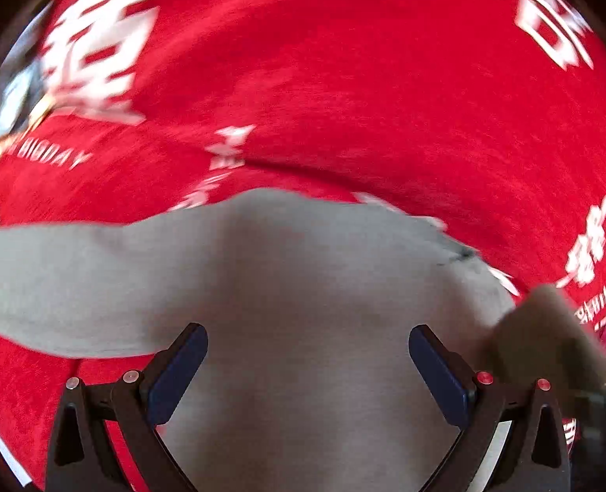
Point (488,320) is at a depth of 0.24 m.
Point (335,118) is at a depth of 0.19 m.
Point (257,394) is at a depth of 0.14 m.
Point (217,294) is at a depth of 0.18 m.
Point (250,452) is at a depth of 0.12 m.
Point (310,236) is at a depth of 0.22 m.
